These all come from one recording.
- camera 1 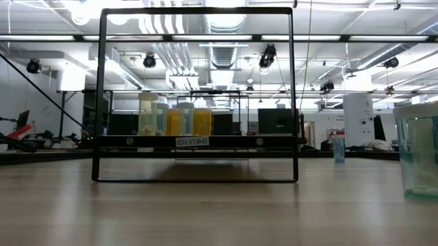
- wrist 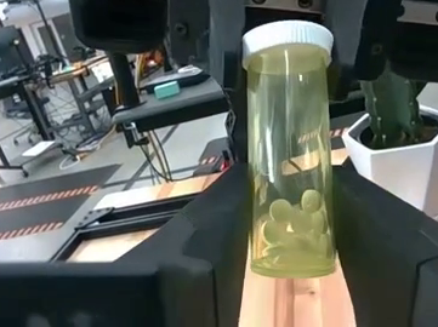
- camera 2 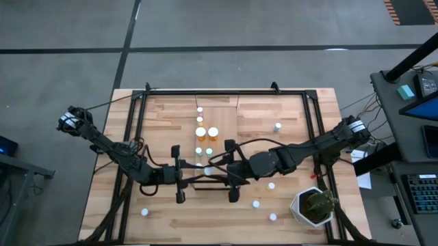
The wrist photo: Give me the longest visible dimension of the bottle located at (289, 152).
62 mm
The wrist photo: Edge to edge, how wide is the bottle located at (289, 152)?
21 mm
